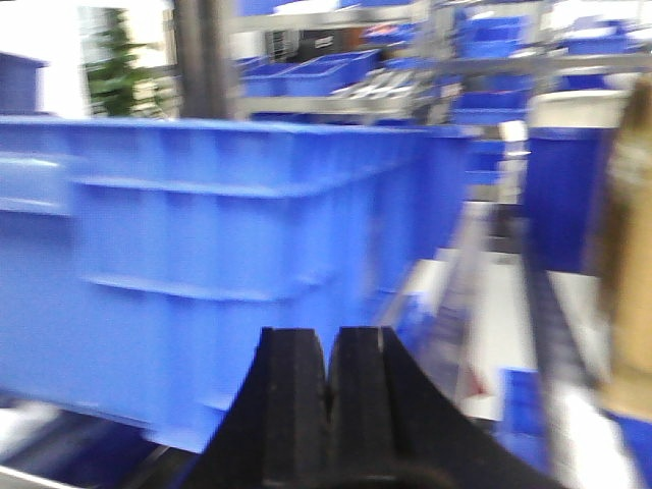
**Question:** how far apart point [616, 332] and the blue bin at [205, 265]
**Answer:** 9.0 inches.

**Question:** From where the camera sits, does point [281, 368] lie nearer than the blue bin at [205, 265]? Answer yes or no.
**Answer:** Yes.

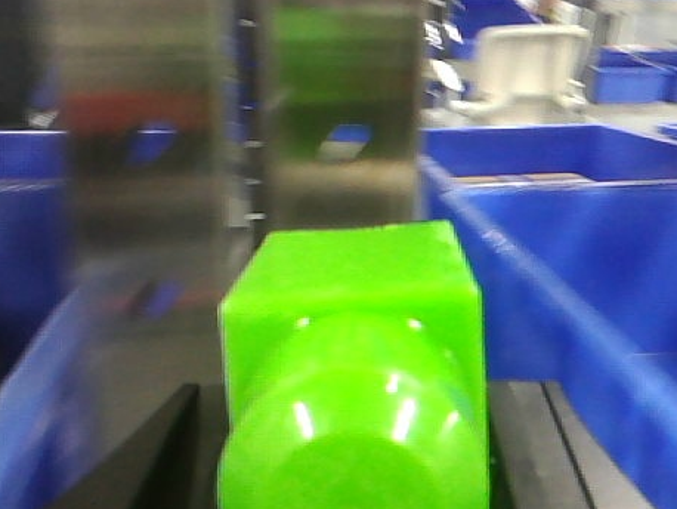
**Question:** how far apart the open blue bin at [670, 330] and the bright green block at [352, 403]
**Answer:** 26.7 inches.

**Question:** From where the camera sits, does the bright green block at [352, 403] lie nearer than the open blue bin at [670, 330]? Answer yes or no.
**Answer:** Yes.

